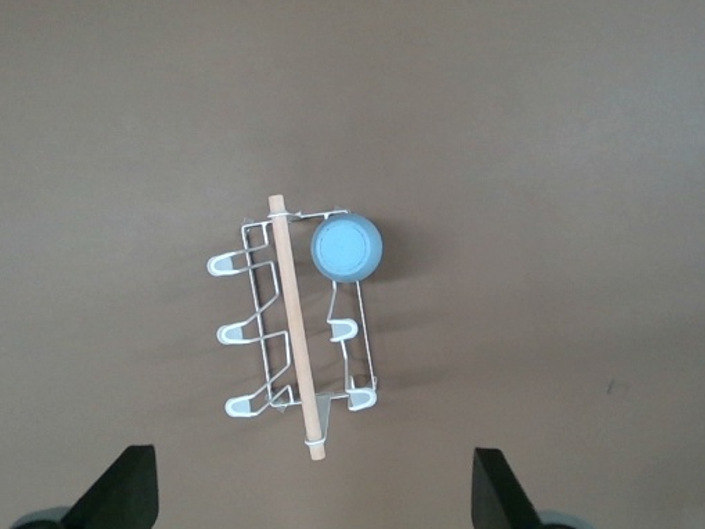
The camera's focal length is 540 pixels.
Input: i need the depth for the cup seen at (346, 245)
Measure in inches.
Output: The cup seen at (346, 245) is at a depth of 19.7 in.
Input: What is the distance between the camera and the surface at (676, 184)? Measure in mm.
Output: The estimated depth of the surface at (676, 184) from the camera is 661 mm.
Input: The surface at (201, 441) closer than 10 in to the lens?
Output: No.
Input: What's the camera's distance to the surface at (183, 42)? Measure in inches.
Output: From where the picture was taken, the surface at (183, 42) is about 25.6 in away.
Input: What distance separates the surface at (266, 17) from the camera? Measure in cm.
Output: The distance between the lens and the surface at (266, 17) is 65.0 cm.
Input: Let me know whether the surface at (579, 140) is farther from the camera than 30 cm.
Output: Yes.
